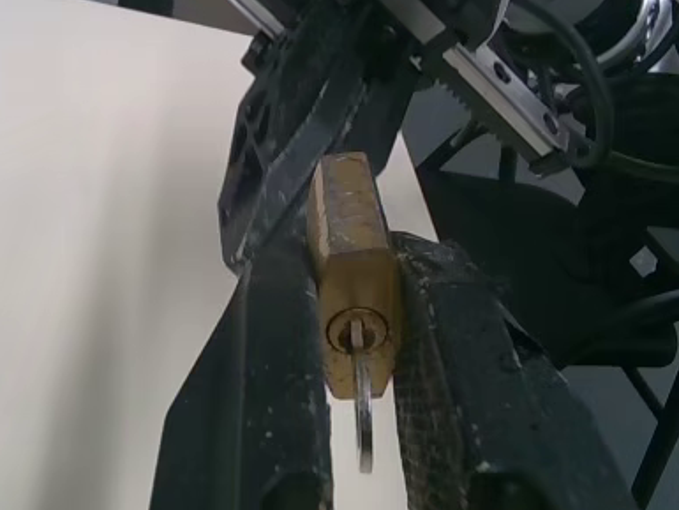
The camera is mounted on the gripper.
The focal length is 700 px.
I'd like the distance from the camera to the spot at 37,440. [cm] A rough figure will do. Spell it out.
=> twenty-four centimetres
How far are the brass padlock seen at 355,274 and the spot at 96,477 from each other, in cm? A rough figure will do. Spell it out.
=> eighteen centimetres
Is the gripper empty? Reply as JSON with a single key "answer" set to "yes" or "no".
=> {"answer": "no"}
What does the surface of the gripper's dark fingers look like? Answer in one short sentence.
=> It looks worn, with scuffs and small pale specks.
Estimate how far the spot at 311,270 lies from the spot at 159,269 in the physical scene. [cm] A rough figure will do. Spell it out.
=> twenty-four centimetres
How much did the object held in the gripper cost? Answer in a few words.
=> Can't tell from the photo.
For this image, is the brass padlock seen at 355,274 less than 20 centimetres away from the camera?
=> yes
